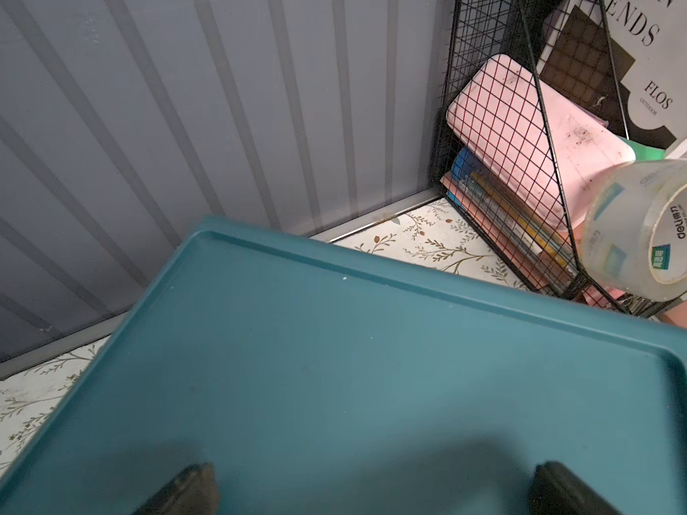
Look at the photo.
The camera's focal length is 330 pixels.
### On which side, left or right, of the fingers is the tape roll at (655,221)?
right

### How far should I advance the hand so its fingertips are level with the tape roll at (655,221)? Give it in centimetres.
18.6 centimetres

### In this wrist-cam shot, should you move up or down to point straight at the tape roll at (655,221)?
up

